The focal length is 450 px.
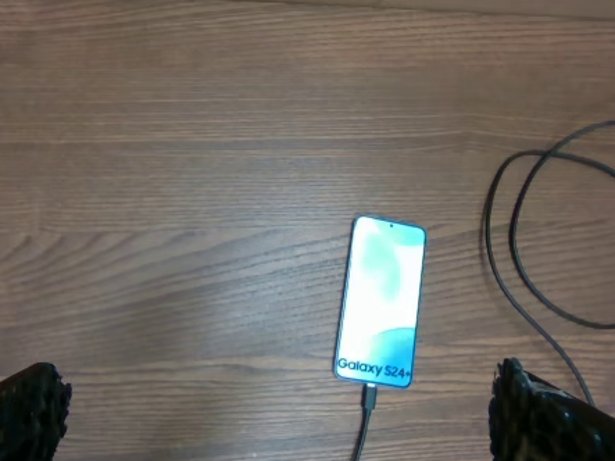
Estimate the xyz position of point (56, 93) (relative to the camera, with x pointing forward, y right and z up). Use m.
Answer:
(0.428, -0.247, 0.134)

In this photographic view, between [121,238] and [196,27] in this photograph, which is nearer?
[121,238]

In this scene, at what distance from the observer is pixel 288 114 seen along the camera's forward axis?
0.470 m

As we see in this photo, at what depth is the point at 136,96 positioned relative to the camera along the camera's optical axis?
44.3 centimetres

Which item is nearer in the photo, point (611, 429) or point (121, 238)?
point (611, 429)

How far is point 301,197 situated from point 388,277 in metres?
0.115

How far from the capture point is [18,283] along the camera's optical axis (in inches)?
15.19

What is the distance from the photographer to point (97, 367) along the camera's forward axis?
385mm

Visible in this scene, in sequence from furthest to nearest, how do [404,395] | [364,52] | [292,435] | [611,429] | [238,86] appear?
[364,52]
[238,86]
[404,395]
[292,435]
[611,429]

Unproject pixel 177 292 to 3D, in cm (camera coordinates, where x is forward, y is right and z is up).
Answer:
(41.1, -12.1, -5.7)

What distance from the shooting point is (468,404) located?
0.443 metres

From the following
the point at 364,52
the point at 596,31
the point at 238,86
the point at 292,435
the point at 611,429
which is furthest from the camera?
the point at 596,31

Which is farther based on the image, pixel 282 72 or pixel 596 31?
pixel 596 31

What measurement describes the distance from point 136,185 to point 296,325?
20.3 cm

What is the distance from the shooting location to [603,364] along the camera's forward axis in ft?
1.576

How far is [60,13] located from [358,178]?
0.350m

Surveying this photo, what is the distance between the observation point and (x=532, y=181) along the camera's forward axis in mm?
509

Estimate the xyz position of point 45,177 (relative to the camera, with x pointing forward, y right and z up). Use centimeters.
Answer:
(40.9, -24.7, 5.0)

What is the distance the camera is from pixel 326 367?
1.391 ft

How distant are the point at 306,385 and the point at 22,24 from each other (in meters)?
0.452

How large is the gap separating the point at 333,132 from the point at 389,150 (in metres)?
0.062

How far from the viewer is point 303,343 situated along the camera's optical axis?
42.4 cm

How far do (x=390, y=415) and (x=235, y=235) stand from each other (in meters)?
0.225
